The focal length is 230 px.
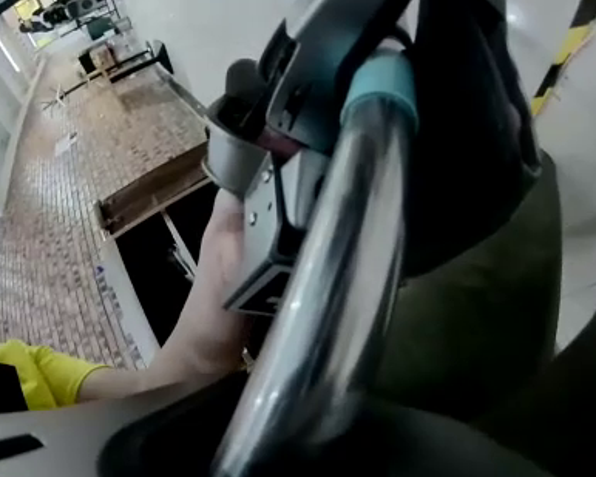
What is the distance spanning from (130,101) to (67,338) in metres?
2.384

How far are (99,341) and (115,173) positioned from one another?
4.201 feet

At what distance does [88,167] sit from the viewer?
4.842 feet

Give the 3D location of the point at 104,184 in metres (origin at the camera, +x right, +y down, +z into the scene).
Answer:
(-1.460, -0.459, 1.407)

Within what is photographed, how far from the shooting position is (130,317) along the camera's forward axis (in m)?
0.616

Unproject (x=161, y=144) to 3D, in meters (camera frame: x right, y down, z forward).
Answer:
(-1.074, -0.797, 1.637)

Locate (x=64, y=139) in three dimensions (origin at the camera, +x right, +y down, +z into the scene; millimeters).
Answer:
(-2366, -1134, 1627)

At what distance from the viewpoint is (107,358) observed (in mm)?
879

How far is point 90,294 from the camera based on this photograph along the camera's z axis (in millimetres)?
1022

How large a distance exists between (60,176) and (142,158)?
2.841ft

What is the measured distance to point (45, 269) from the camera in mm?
1030

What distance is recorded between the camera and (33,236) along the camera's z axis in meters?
1.117

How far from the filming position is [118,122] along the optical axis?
1.757 metres

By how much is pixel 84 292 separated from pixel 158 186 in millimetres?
873

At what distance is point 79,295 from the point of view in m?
1.004

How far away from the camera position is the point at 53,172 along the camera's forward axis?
1.426 metres
